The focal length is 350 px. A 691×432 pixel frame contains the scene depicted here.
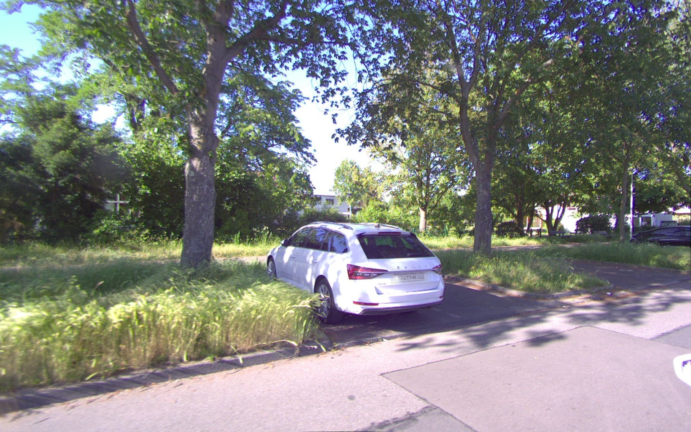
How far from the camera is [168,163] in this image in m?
13.7

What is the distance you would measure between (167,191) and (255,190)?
3571 millimetres

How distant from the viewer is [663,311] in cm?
638

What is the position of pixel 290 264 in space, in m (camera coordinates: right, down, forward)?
(-1.09, 0.83, 6.73)

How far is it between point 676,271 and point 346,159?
60.4 metres

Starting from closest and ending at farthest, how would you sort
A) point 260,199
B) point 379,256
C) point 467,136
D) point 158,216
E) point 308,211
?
point 379,256 → point 467,136 → point 158,216 → point 260,199 → point 308,211

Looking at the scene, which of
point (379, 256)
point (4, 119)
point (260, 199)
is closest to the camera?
point (379, 256)

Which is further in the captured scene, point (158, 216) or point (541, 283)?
point (158, 216)

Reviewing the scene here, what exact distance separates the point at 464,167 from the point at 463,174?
94.1 inches

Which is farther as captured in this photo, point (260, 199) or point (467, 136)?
point (260, 199)

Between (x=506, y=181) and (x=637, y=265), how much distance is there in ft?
45.6

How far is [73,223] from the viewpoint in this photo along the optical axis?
512 inches

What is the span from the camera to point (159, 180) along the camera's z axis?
45.7 feet

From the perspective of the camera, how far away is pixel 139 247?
501 inches

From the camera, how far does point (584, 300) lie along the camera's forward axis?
7372 mm

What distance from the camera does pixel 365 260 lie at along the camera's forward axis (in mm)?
4821

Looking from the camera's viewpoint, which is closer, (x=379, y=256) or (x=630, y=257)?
(x=379, y=256)

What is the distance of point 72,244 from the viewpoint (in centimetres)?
1259

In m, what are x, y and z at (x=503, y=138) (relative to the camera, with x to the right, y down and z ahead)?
(4.24, -2.10, 9.65)

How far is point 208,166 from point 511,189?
24439 millimetres

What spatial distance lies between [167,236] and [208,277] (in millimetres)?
10232

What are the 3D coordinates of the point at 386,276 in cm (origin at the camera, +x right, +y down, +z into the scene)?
(53, 77, 490)

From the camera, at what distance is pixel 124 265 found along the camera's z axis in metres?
6.30
